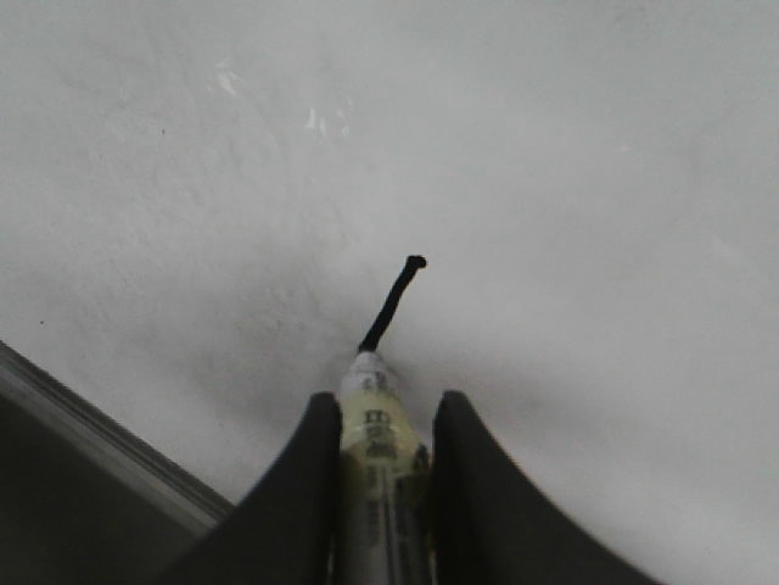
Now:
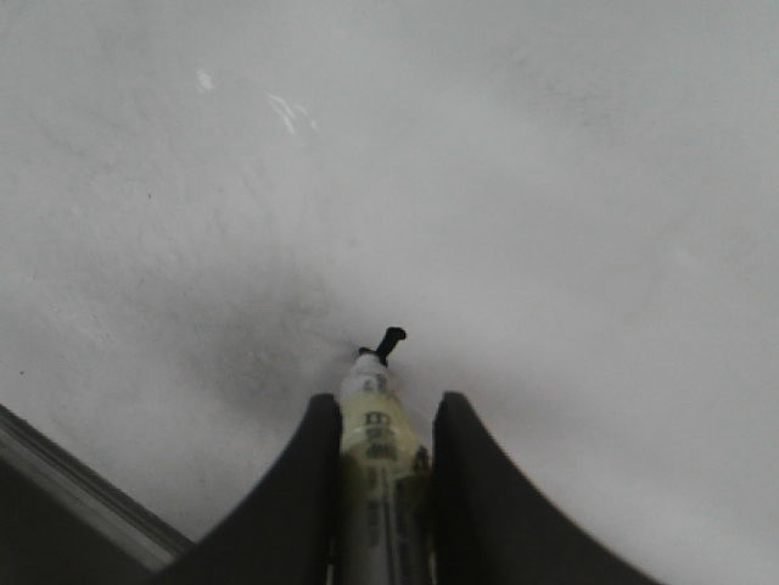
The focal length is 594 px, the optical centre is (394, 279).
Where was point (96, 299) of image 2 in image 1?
[113, 242]
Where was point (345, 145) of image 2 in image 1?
[361, 64]
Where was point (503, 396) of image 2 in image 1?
[531, 327]
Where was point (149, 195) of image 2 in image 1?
[163, 131]
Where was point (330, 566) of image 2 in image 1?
on the gripper
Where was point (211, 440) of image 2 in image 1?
[230, 385]
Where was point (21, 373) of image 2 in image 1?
[41, 323]
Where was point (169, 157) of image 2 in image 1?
[183, 89]
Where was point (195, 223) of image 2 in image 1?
[210, 158]
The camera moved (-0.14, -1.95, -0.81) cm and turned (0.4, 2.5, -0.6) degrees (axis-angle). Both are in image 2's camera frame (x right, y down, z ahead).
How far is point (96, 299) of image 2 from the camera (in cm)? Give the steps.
Same point in image 1: (113, 242)
Lens distortion: small
With the camera's turn undone = (113, 242) rotated by (-0.4, -2.5, 0.6) degrees = (81, 242)
Parallax in y = 242 - 299 = -57 px
Pixels from centre = 242 - 279 = -37 px
Depth = (focal length · move down - pixels from centre · move ahead) / parallax = (594 · (-1.95) - (-37) · (-0.81)) / (-57) = (-1158.3 - 29.97) / (-57) = -1188.27 / (-57) = 20.8 cm
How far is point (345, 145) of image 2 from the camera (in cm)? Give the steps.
Same point in image 1: (361, 64)
Lens distortion: small
With the camera's turn undone = (361, 64) rotated by (-0.4, -2.5, 0.6) degrees = (337, 68)
Parallax in y = 68 - 145 = -77 px
Pixels from centre = 68 - 279 = -211 px
Depth = (focal length · move down - pixels from centre · move ahead) / parallax = (594 · (-1.95) - (-211) · (-0.81)) / (-77) = (-1158.3 - 170.91) / (-77) = -1329.21 / (-77) = 17.3 cm
